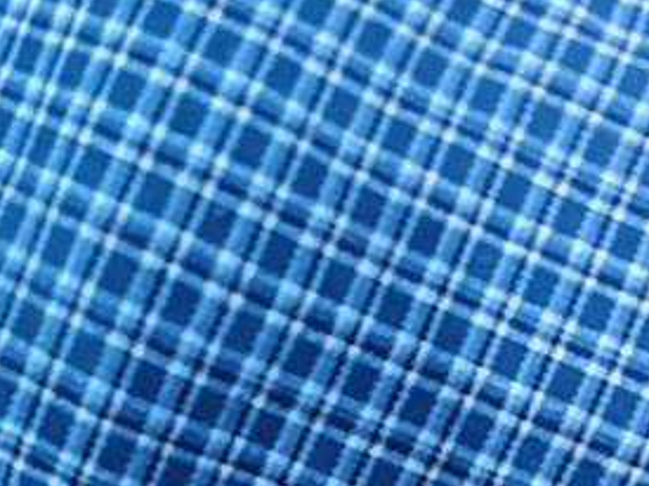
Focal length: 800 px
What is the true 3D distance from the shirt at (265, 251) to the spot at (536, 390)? ~36 mm
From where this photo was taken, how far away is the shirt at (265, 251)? Roughly 95 mm from the viewpoint.
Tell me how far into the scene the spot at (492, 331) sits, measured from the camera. I'd estimate 94 mm.
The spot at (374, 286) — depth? I'd say 95 mm.
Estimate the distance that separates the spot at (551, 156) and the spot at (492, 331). 23 mm or so.
